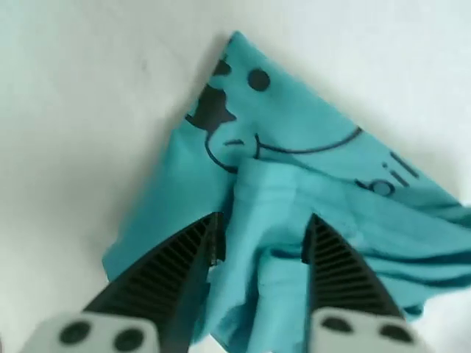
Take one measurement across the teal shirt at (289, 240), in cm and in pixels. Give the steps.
True size ≈ 14.2 cm
Edge pixels: (215, 338), (370, 134)
Apparent size = √((370 − 215)² + (338 − 134)²) = 256 px
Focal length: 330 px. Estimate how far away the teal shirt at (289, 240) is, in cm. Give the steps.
Depth = focal length × true size / apparent size = 330 × 14.2 / 256 = 18.3 cm
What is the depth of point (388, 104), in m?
0.172
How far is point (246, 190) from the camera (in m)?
0.166
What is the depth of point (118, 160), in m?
0.182
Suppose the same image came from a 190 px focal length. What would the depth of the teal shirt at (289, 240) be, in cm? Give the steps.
Depth = focal length × true size / apparent size = 190 × 14.2 / 256 = 10.5 cm
